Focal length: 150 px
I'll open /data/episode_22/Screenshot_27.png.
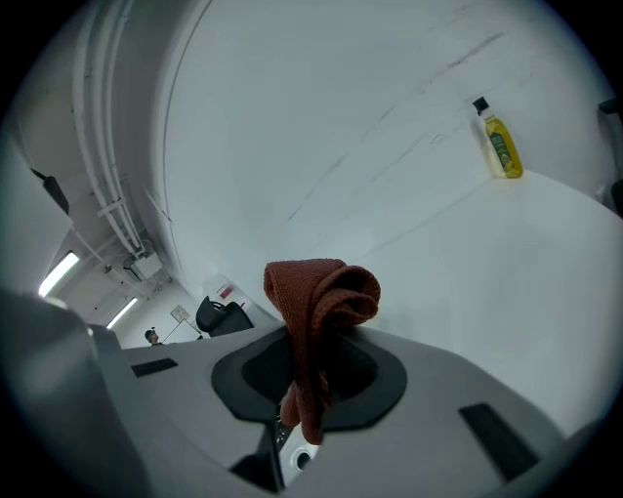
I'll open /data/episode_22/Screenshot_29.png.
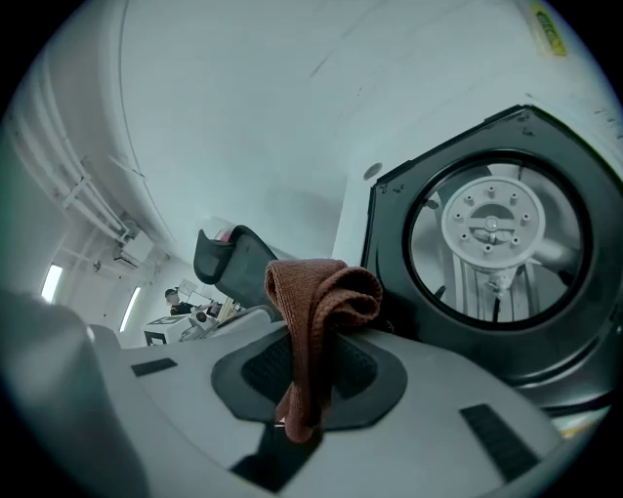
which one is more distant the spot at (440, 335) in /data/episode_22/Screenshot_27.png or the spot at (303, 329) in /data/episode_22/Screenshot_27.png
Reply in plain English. The spot at (440, 335) in /data/episode_22/Screenshot_27.png is more distant.
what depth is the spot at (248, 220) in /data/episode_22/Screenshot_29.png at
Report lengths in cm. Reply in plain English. I'd estimate 100.6 cm.
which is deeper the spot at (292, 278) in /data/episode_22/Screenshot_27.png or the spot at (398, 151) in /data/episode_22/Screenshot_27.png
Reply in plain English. The spot at (398, 151) in /data/episode_22/Screenshot_27.png, by depth.
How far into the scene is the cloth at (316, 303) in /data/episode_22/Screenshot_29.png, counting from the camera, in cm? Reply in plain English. That's 8.9 cm.
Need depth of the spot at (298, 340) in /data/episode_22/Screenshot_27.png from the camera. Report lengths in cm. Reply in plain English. It's 8.4 cm away.
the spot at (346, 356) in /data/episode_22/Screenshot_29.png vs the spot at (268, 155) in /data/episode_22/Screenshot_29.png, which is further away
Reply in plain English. The spot at (268, 155) in /data/episode_22/Screenshot_29.png is further.
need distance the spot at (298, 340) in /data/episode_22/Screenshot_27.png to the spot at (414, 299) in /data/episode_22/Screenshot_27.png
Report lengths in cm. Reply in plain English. Around 35.1 cm, point to point.
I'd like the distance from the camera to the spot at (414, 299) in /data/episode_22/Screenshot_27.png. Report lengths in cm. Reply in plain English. The camera is 30.9 cm from the spot at (414, 299) in /data/episode_22/Screenshot_27.png.
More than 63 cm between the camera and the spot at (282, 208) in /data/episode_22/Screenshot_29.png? yes
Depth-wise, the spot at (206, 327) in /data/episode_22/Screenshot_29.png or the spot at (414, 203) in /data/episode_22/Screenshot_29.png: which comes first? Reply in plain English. The spot at (414, 203) in /data/episode_22/Screenshot_29.png, it seems.
